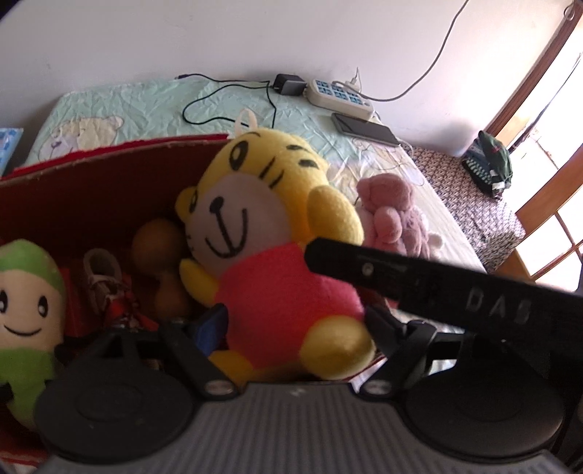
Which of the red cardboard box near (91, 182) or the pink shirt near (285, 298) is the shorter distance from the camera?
The pink shirt.
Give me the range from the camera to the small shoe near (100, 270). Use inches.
7.7 in.
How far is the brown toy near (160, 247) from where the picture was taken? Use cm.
20.3 cm.
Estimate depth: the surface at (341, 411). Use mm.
53 mm.
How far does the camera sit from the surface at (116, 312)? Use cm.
17.3 cm.
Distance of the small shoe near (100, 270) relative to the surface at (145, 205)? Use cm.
7.6 cm.
